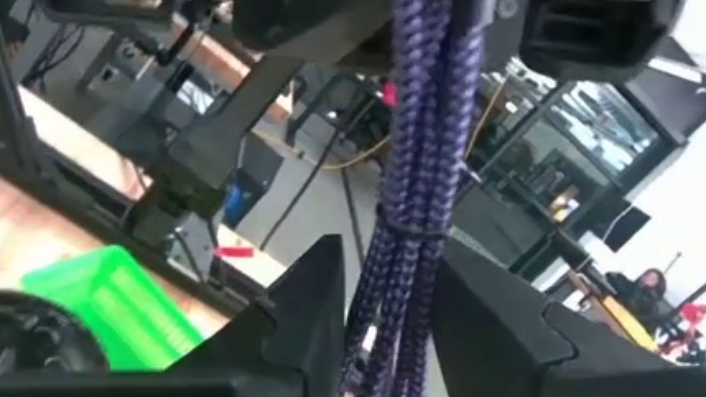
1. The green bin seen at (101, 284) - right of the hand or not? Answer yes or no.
no
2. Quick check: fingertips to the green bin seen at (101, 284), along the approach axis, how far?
319 millimeters
